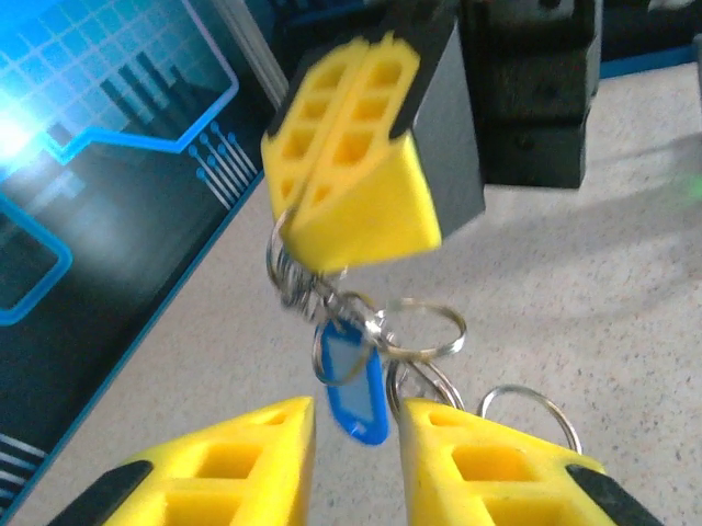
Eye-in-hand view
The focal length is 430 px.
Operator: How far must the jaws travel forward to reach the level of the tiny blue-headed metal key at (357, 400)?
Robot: 1.6 cm
